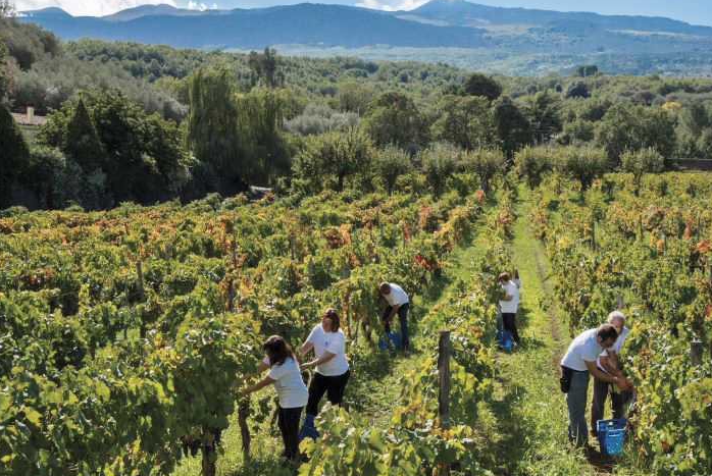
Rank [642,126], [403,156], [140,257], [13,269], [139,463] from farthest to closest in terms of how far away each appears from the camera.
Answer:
[642,126] → [403,156] → [140,257] → [13,269] → [139,463]

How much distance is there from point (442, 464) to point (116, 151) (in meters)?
36.7

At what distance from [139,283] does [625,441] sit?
9016mm

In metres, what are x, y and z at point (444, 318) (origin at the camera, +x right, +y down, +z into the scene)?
(1.31, 1.19, 8.66)

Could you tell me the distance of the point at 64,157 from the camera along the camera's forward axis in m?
35.0

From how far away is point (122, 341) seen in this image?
7.07 metres

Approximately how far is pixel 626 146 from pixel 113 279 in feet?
200

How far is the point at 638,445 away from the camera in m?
6.17

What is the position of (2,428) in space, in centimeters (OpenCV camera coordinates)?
(-237, 128, 414)

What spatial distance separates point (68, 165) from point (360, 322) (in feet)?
96.8

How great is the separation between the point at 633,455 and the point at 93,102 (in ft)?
135

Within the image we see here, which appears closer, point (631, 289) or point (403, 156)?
point (631, 289)

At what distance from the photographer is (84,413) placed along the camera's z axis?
498 cm

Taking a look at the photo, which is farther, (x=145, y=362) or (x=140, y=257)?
(x=140, y=257)

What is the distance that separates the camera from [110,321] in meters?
9.32

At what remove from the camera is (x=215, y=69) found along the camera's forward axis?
145ft

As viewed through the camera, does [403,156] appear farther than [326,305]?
Yes

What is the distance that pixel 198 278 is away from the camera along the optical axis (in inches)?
478

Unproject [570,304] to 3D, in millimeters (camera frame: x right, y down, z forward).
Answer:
(4015, 1238, 10816)

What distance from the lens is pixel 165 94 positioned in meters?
59.9

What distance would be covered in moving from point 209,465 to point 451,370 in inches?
105

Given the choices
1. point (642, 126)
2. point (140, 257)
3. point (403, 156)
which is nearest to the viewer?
point (140, 257)

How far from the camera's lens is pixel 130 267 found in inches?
534
